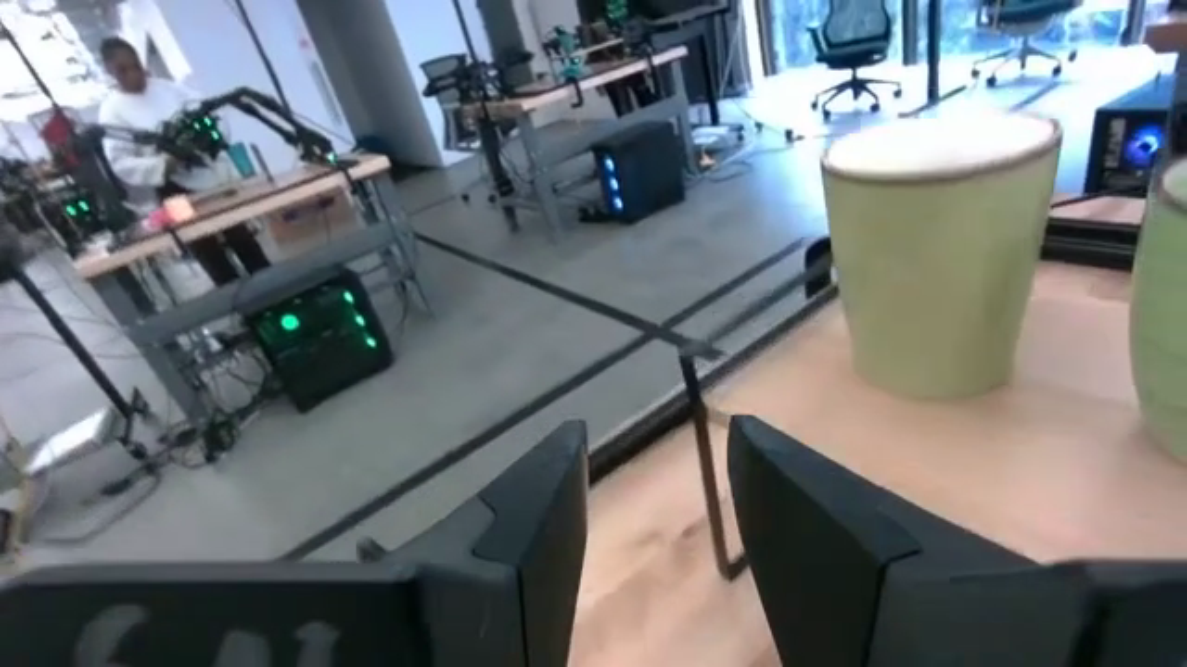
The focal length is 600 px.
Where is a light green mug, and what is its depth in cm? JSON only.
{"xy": [937, 182], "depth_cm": 24.5}
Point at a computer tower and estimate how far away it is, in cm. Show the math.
Location: (640, 154)
Edge pixels: (631, 128), (651, 213)
Span in the image = √((651 - 631)² + (213 - 128)²) = 87 px
Physical span ≈ 49.5 cm
Depth = focal length · physical span / span in the image = 600 · 49.5 / 87 = 341.4 cm
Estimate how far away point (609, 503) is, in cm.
50.9
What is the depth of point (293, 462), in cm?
224.4
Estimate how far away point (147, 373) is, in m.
3.02
